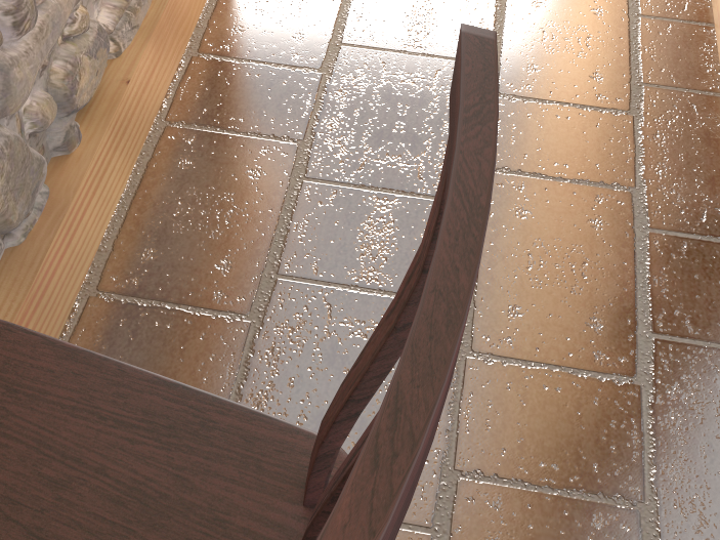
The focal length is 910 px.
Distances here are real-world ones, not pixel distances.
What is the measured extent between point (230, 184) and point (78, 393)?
137 cm

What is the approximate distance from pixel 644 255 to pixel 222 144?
3.41 feet

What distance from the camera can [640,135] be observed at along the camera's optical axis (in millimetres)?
2331

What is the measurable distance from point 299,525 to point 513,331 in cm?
123

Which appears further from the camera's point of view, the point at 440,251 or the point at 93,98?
the point at 93,98

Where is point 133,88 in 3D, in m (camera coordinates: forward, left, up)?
(2.11, 0.53, 0.42)

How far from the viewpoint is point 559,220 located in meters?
2.14

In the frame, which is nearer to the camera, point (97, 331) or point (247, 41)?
point (97, 331)

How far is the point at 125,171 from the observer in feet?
7.01

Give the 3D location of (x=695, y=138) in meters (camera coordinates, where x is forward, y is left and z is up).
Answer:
(2.33, -0.85, 0.33)

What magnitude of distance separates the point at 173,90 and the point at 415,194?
0.71 m

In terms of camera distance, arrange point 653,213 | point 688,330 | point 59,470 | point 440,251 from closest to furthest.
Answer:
point 440,251 → point 59,470 → point 688,330 → point 653,213

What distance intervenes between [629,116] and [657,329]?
67 centimetres

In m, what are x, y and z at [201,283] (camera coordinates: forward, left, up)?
(1.99, 0.35, -0.03)

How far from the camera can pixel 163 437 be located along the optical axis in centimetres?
82

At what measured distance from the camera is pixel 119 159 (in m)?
2.08

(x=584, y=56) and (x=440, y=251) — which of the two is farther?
(x=584, y=56)

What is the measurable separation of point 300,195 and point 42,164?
62 cm

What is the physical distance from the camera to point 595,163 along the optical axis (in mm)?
2264

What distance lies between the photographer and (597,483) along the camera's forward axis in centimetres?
174

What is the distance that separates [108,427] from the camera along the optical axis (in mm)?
822

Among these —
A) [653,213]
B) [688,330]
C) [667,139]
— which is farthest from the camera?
[667,139]

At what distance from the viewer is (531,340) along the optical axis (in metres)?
1.93
